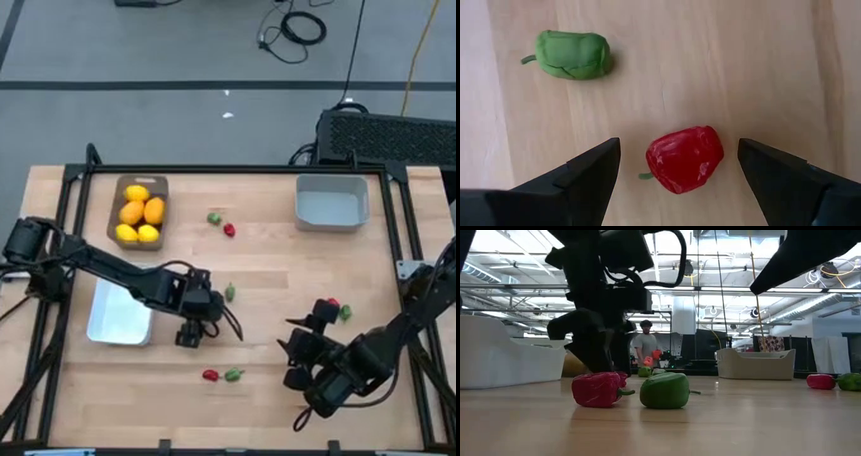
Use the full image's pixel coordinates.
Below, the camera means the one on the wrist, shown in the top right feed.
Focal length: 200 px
[INFO] estimated width of the red pepper at column 684, row 159: 1.1 inches
[INFO] the red pepper at column 684, row 159 camera range: 3.7 inches
